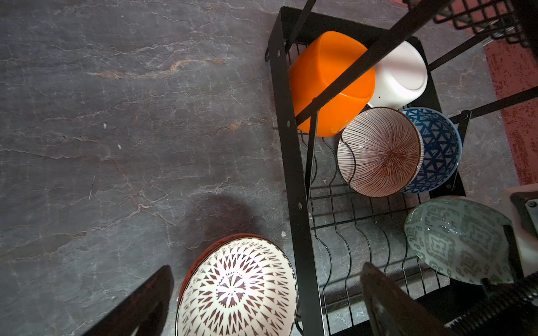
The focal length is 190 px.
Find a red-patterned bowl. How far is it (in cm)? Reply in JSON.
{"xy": [237, 288], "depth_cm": 21.4}
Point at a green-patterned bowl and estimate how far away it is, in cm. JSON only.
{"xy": [457, 241], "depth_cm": 26.4}
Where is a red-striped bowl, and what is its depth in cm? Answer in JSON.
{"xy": [381, 151], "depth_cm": 28.7}
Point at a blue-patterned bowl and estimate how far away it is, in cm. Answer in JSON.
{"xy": [439, 146], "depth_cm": 25.3}
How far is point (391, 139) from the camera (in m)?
0.275
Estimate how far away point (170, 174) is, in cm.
23.7
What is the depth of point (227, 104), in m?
0.278
